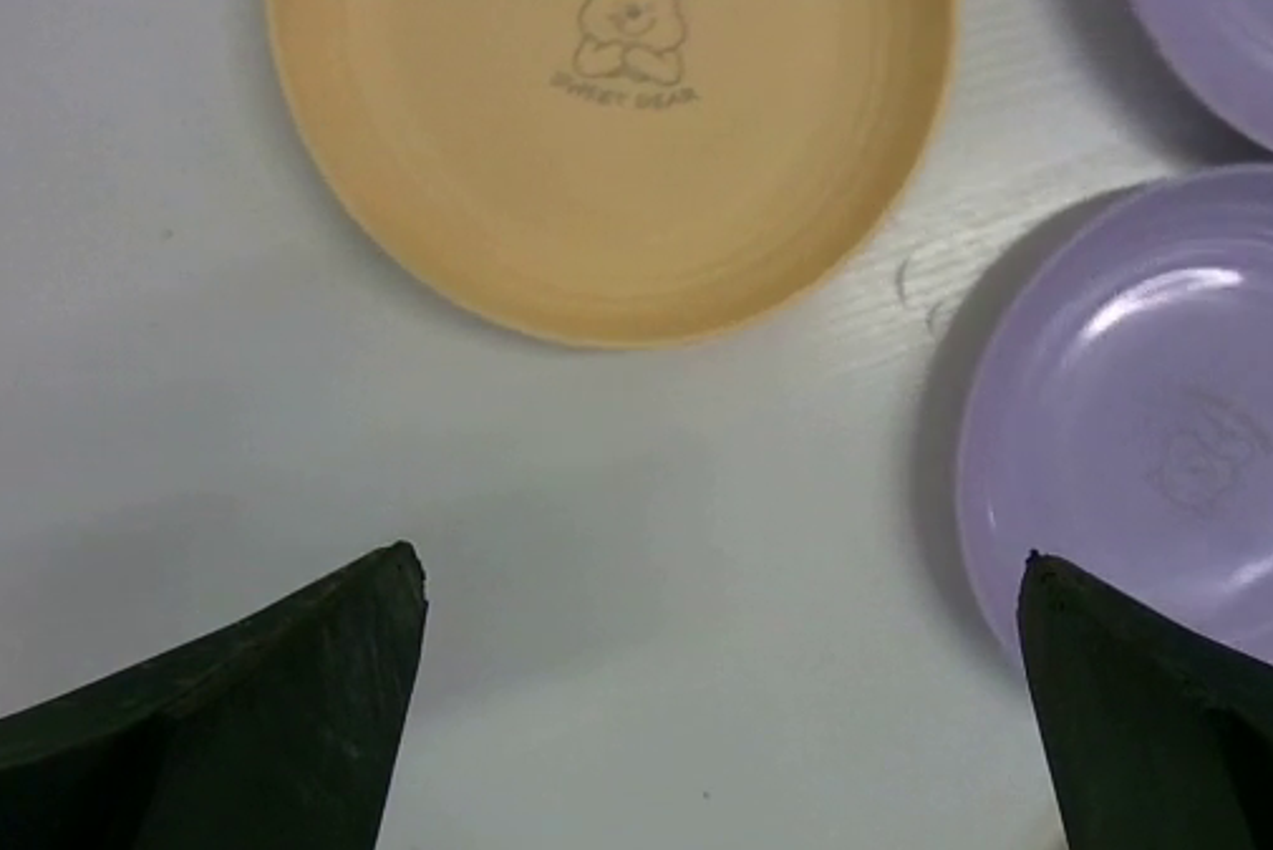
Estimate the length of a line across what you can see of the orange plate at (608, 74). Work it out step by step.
True span ≈ 19.4 cm
Opposite edges: (286, 95), (941, 95)
Span in pixels = 941 - 286 = 655 px
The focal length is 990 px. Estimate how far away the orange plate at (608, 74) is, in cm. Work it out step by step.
Depth = focal length * true span / span in pixels = 990 * 19.4 / 655 = 29.3 cm
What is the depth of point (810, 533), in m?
0.339
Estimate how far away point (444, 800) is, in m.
0.338
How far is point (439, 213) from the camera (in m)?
0.302
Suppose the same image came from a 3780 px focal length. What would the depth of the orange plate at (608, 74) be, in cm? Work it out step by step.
Depth = focal length * true span / span in pixels = 3780 * 19.4 / 655 = 112.0 cm
